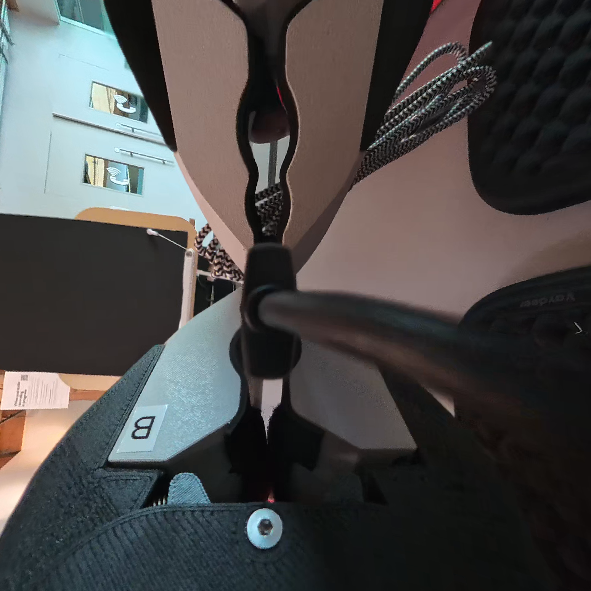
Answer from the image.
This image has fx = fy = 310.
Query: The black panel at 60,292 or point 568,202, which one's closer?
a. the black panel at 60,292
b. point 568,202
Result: b
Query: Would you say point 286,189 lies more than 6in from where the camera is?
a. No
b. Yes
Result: a
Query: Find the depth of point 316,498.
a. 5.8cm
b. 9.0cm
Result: a
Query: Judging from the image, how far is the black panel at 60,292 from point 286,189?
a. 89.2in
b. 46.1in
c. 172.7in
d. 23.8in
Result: d
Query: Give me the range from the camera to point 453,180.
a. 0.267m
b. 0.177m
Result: a
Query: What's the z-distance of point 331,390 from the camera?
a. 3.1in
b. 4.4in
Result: a
